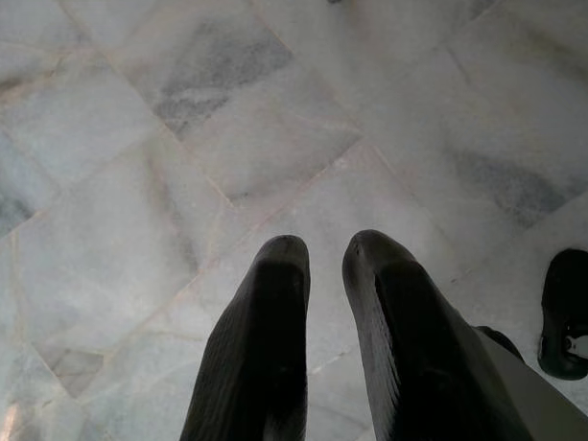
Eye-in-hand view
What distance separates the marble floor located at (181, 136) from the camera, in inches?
27.7 in.
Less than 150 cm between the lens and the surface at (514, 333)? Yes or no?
Yes.
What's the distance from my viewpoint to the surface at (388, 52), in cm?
66.2 cm.
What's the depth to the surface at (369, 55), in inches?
26.2 in.
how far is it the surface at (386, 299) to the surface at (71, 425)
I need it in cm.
86.7 cm.
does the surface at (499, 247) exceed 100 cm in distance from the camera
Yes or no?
No.
